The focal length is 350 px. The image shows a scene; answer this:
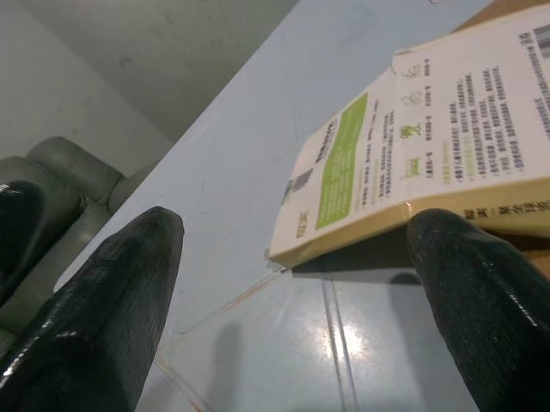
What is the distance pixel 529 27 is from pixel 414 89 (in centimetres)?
4.8

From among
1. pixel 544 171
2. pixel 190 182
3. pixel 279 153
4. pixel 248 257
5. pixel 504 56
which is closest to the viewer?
pixel 544 171

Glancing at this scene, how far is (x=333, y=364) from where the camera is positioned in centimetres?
13.1

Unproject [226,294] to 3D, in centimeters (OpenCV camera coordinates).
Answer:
(-2.8, 5.3, 20.2)

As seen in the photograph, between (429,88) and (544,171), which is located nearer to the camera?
(544,171)

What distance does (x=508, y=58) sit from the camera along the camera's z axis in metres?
0.138

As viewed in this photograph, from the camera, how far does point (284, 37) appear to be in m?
0.539

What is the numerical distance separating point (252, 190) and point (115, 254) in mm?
198

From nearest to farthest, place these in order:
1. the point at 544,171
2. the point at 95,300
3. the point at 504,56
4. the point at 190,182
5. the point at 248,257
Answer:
the point at 95,300, the point at 544,171, the point at 504,56, the point at 248,257, the point at 190,182

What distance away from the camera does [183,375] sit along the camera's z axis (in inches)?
7.07

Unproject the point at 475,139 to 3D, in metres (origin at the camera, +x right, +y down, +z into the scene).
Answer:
(0.070, -0.022, 0.120)

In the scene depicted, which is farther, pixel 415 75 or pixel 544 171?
pixel 415 75

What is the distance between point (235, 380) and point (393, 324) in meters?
0.076

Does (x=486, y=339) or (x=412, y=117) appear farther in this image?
(x=412, y=117)

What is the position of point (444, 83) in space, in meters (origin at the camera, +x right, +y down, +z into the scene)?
(0.073, -0.051, 0.149)

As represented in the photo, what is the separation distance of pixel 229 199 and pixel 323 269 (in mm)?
138

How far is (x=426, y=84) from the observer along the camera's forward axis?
155mm

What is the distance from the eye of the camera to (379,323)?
0.426ft

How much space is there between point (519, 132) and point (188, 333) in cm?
18.4

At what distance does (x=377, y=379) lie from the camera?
0.117 m

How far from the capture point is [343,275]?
15.6cm

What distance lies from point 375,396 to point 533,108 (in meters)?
0.109

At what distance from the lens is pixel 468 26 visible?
170 mm
